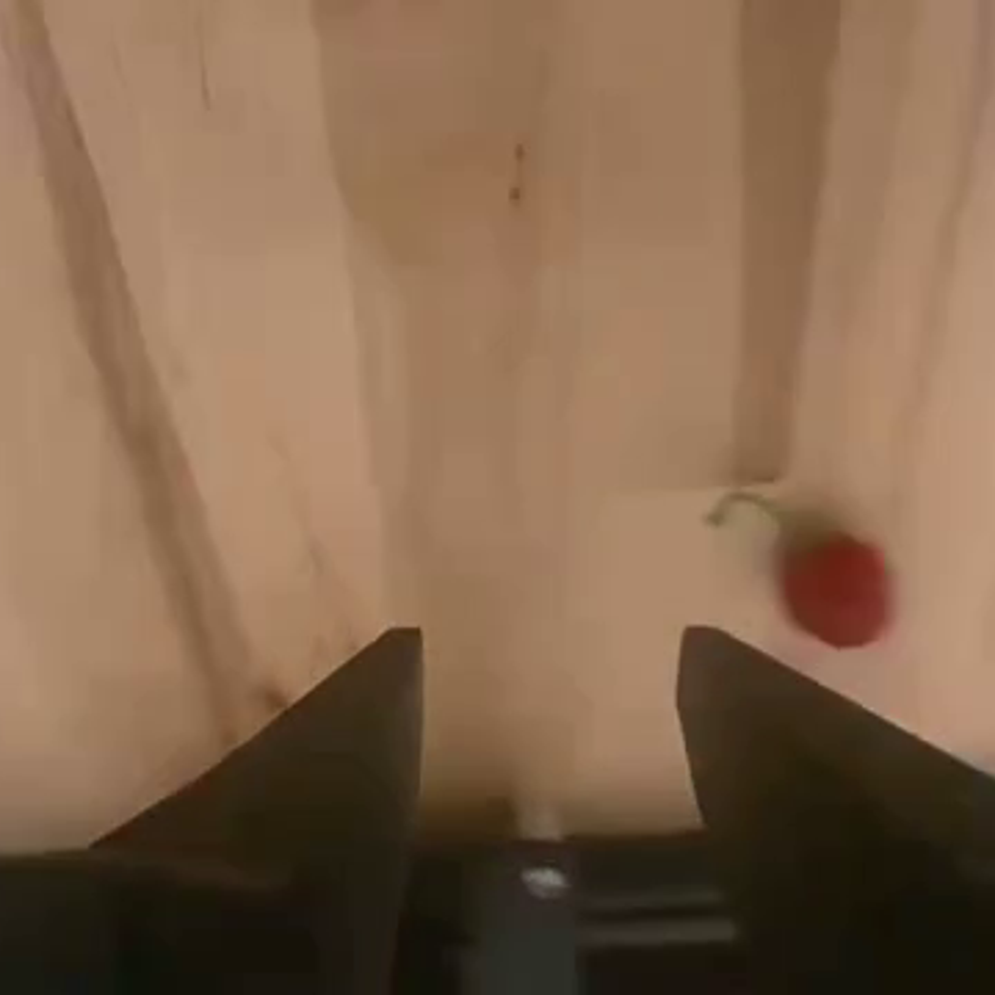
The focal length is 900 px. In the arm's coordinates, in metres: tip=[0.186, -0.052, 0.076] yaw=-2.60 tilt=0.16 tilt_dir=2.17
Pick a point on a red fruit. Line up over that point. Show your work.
Red fruit: pixel (833, 579)
Where the gripper would land: (526, 376)
Gap right in the image ~ 0.071 m
Gap up in the image ~ -0.046 m
Image right, in the arm's axes = (cos(yaw), sin(yaw)) = (cos(-2.60), sin(-2.60)) = (-0.857, -0.516)
Image up, in the arm's axes = (-sin(yaw), cos(yaw)) = (0.516, -0.857)
Move = gap right * image right + gap up * image up = 0.071 * (-0.857, -0.516) + (-0.046) * (0.516, -0.857) = (-0.085, 0.003) m
New position = tip + move = (0.186, -0.052) + (-0.085, 0.003) = (0.101, -0.049) m
Distance to move = sqrt((-0.085)**2 + 0.003**2) = 0.085 m
Lined up before the move (within 0.02 m)? 0.085 >= 0.02, so no
